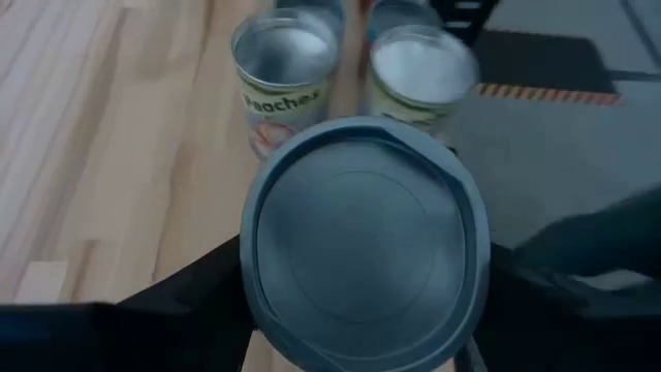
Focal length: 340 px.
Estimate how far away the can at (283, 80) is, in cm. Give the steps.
True size: about 5.9 cm
Edges: (241, 89), (332, 72)
Size in pixels = sqrt((332 - 241)^2 + (89 - 72)^2) = 93 px
Distance = focal length * true size / size in pixels = 340 * 5.9 / 93 = 21.6 cm
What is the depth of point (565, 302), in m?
0.061
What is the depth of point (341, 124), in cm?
9.3
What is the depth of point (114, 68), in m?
0.502
